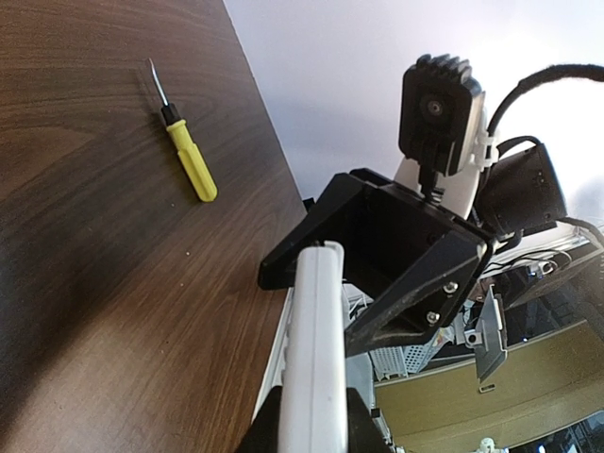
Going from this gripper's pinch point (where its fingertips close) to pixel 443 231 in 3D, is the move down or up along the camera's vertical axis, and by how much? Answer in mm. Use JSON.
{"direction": "up", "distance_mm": 55}

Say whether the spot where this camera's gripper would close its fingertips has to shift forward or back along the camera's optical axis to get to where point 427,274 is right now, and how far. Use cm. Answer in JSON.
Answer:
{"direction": "forward", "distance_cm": 3.8}

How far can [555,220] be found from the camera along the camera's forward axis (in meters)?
0.176

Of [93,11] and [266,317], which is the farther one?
[266,317]

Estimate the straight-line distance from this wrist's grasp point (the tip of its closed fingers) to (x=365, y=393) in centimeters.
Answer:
75.8

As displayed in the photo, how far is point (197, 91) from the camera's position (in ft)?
1.110

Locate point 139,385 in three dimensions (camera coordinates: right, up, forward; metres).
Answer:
(-0.104, -0.091, 0.159)

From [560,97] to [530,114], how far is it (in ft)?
0.337

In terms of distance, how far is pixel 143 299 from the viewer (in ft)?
0.618

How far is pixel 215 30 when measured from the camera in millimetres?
439

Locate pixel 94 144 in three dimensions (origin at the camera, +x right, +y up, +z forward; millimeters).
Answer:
(-144, 61, 173)

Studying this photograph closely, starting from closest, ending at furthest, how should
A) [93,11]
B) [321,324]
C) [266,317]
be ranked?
[321,324]
[93,11]
[266,317]

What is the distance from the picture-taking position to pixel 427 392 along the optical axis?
246.9 centimetres

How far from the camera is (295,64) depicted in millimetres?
598

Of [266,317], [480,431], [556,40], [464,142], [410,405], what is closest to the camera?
[464,142]

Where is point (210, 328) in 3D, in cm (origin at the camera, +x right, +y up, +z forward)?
(-8.4, -7.8, 25.1)

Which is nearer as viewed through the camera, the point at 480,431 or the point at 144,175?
the point at 144,175

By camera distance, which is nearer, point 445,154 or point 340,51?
point 445,154

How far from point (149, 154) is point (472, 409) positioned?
289.8 cm

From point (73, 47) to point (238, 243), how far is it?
0.833 feet

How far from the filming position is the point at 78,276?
0.143m

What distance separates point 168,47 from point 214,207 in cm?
19.2

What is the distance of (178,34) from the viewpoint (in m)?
0.314

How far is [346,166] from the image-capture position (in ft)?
2.250

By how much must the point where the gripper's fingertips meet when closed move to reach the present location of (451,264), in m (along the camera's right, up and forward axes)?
(0.063, 0.040, 0.040)

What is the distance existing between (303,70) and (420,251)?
0.566 meters

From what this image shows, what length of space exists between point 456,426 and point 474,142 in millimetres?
2801
